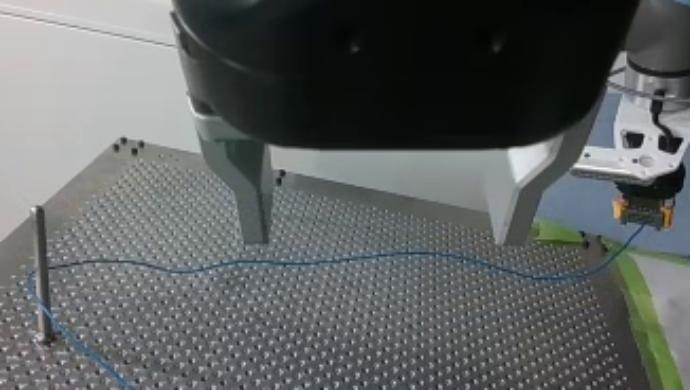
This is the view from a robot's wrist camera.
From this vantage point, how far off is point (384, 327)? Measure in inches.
30.2 inches, roughly.

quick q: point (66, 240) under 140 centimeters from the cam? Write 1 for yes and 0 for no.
1

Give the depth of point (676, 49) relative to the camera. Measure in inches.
Roughly 24.9 inches.

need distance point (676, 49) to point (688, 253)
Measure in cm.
I get 54.8 centimeters.

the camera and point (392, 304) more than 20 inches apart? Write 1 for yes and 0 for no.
1

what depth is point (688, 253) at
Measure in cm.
Close to 106.4 centimeters.

